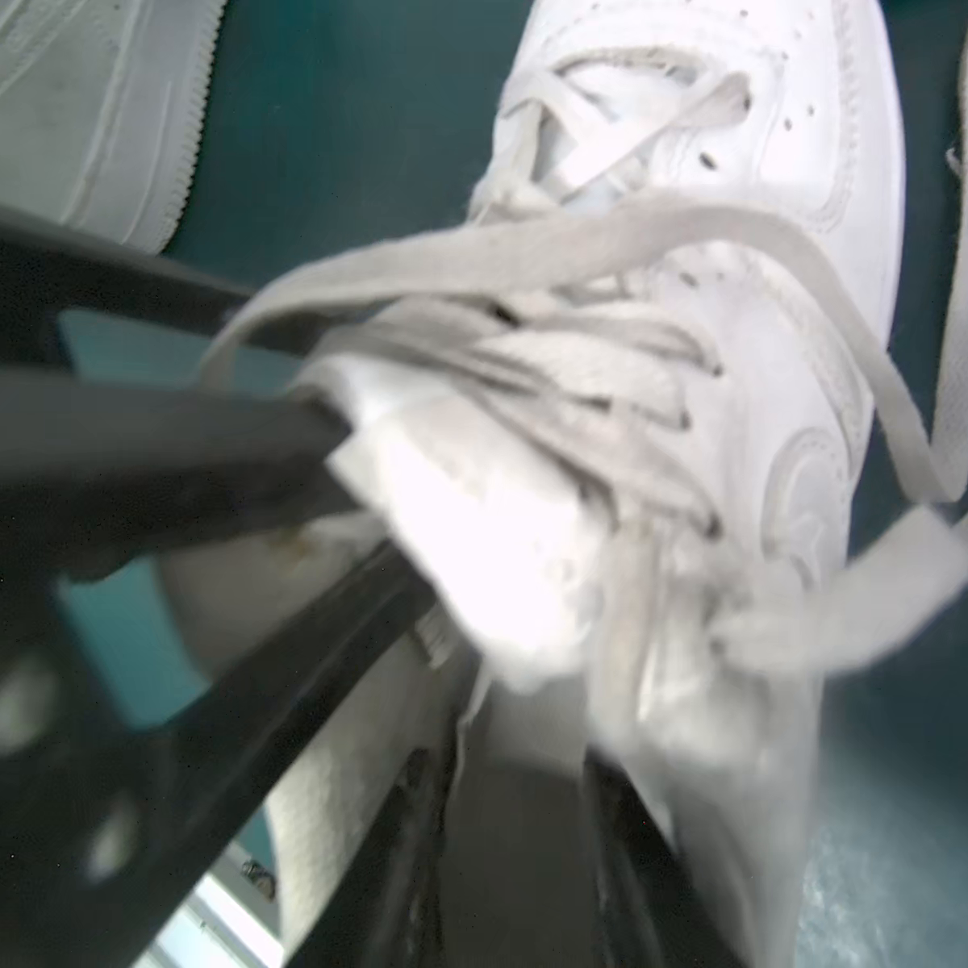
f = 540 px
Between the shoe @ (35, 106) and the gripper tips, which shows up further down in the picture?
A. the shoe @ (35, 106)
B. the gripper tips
B. the gripper tips

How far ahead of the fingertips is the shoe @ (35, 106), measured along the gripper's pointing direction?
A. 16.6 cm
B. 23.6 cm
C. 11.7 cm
A. 16.6 cm

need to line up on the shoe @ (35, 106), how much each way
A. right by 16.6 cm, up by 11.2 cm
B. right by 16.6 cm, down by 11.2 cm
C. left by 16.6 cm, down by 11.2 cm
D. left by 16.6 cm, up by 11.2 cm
D. left by 16.6 cm, up by 11.2 cm

